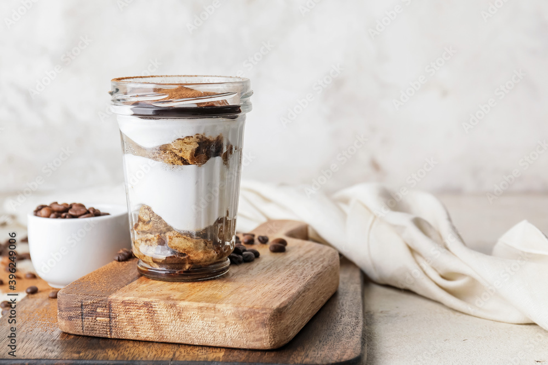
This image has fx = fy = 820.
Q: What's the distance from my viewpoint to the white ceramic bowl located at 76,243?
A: It's roughly 52.3 centimeters from the lens.
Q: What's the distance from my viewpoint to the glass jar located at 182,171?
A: It's roughly 45.6 centimeters from the lens.
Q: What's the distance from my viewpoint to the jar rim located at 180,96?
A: It's roughly 45.2 centimeters from the lens.
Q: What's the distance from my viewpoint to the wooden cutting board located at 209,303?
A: It's roughly 43.3 centimeters from the lens.
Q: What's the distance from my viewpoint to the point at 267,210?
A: It's roughly 67.2 centimeters from the lens.
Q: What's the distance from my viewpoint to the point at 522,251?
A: It's roughly 53.9 centimeters from the lens.
